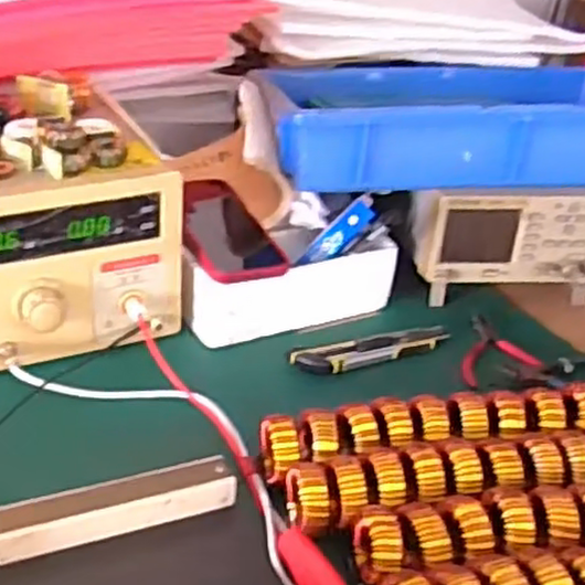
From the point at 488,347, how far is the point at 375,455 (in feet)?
0.839

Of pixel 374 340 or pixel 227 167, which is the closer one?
pixel 374 340

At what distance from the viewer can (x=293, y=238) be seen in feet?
2.732

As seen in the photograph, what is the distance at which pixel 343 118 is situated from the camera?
73.0 centimetres

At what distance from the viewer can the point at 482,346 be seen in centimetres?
77.4

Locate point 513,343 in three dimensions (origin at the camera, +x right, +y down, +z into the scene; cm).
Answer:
(20.9, 5.4, 78.6)

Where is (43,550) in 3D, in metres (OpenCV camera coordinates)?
(-0.165, 0.171, 0.479)

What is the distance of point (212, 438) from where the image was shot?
1.983 feet

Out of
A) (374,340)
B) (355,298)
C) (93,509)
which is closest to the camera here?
(93,509)

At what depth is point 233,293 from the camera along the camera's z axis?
87.1cm

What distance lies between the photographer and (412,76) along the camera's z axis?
99.5cm

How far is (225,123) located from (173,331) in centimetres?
34.7

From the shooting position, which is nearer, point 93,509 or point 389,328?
point 93,509

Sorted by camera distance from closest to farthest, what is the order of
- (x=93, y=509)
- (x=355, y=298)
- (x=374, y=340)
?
(x=93, y=509) < (x=374, y=340) < (x=355, y=298)

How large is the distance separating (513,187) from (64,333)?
0.448m

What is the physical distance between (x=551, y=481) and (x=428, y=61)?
593 millimetres

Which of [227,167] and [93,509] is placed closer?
[93,509]

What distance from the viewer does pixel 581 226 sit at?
791 mm

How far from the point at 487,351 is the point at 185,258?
0.975ft

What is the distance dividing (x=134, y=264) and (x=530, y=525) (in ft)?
1.262

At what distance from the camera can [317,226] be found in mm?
804

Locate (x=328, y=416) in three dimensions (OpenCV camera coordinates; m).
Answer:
(0.025, 0.094, 0.578)

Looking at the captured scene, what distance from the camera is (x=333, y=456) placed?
0.554 m
